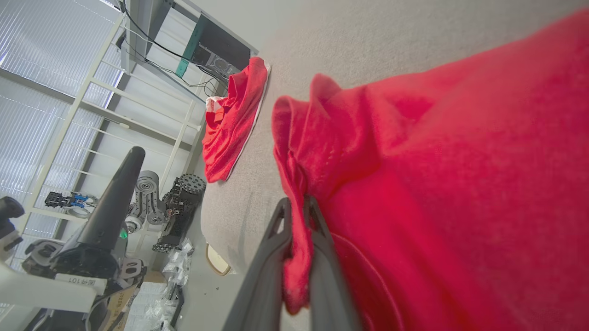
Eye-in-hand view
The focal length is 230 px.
### Less than 410 cm between the lens and the surface at x=185, y=30?
yes

### quick q: the surface at x=483, y=51 farther from cam than the surface at x=233, y=21?
no

### How far is the surface at x=94, y=267 from where the picture was taken in cm? No need to be exact.
16 cm from the camera.

### Give an estimate of the distance between the surface at x=233, y=21 and the surface at x=416, y=40. (Unit: cm) No need to be exact.
Estimated: 88 cm.

### Q: distance between the surface at x=193, y=54 and the surface at x=94, y=267 in cm? No need to be exact.
My estimate is 149 cm.

### depth of the surface at x=60, y=76
(Unit: cm) No need to be exact.
The surface at x=60, y=76 sits about 172 cm away.

### Along the viewing direction, how far away is the surface at x=416, y=40 in cm? No need to be exact.
Around 14 cm.

